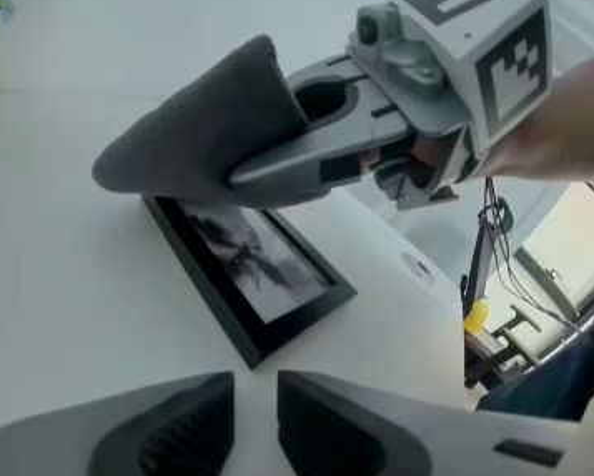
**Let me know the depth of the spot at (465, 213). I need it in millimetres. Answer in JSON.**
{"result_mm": 1526}

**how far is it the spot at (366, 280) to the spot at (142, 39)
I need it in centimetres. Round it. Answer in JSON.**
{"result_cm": 49}

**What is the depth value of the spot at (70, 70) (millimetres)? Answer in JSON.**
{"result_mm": 242}

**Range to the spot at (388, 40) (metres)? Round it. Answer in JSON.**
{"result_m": 0.12}

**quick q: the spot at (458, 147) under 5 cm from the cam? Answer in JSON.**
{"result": false}

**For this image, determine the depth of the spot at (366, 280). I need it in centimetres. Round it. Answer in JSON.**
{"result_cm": 26}

